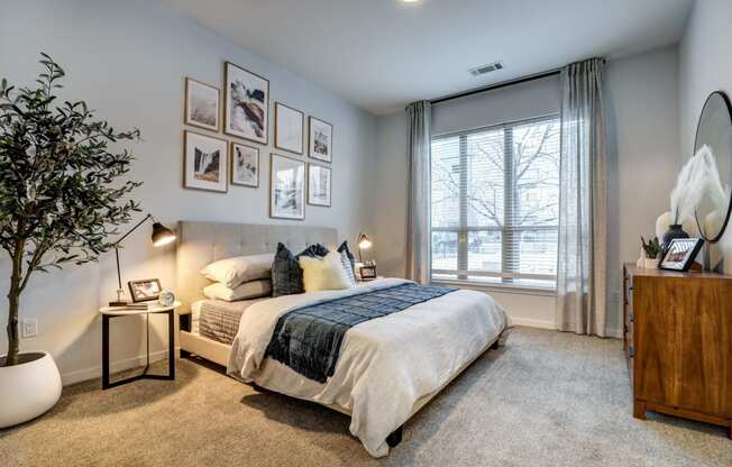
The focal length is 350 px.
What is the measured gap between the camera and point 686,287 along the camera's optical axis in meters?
1.87

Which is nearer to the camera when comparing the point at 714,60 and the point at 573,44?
the point at 714,60

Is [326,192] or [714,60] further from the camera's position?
[326,192]

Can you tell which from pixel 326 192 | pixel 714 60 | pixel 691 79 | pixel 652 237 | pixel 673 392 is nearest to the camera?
pixel 673 392

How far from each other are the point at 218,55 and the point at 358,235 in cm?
276

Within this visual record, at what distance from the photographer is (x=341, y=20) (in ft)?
10.00

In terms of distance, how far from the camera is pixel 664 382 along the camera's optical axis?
1.93m

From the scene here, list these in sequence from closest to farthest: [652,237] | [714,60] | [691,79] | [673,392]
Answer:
[673,392] → [714,60] → [691,79] → [652,237]

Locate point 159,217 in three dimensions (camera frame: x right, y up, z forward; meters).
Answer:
(-1.66, 0.13, 2.86)

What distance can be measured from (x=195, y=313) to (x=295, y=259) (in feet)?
2.96

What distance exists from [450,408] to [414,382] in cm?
51

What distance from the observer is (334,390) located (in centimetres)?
185

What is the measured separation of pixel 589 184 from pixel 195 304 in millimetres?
3935

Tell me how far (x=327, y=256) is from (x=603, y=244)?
280 centimetres

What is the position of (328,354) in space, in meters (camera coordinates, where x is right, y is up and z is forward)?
(-0.20, -0.65, 1.90)

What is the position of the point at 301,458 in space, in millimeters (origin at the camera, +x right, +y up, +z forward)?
(-298, -1039, 1636)

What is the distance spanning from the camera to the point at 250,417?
6.61 feet

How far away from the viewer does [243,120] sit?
3.48 meters

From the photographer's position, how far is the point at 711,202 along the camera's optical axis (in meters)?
2.26

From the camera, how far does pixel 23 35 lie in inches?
87.8

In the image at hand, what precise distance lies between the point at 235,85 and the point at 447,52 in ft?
6.93

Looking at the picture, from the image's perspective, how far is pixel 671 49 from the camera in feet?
11.3

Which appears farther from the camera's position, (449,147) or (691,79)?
(449,147)
